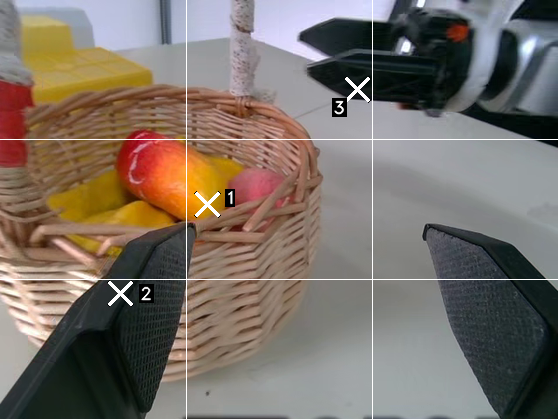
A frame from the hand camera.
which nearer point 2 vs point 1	point 2
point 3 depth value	19.4 cm
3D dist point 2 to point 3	17.2 cm
